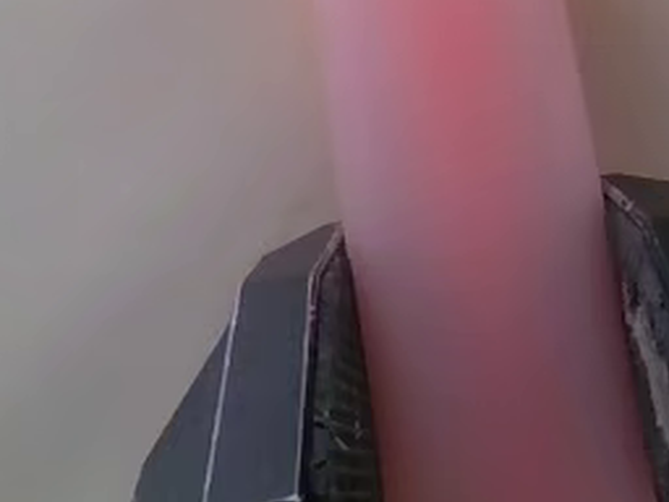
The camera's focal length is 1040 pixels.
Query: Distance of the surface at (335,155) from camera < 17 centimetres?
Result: Yes
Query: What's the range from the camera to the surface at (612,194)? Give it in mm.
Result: Around 91 millimetres
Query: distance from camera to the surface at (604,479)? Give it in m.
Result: Around 0.086 metres
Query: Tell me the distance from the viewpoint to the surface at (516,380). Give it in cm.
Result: Around 8.7 centimetres
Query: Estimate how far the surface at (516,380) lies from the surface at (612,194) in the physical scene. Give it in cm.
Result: Around 1.9 centimetres
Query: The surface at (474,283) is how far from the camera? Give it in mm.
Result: Around 89 millimetres
